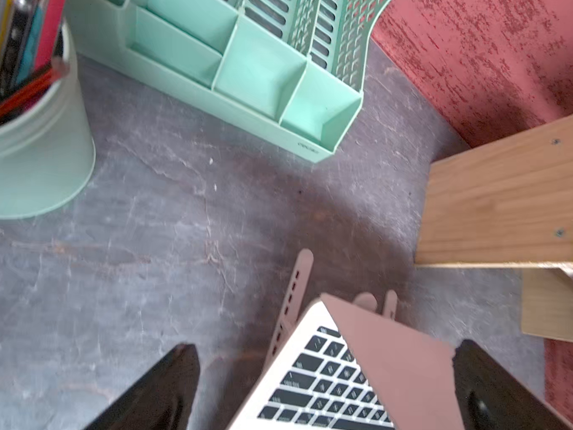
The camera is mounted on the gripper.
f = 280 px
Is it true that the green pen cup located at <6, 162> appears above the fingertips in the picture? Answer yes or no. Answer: yes
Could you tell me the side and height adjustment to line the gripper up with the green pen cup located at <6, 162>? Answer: 15.7 centimeters to the left / 3.8 centimeters up
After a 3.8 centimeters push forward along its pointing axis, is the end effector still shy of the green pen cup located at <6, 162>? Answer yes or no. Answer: yes
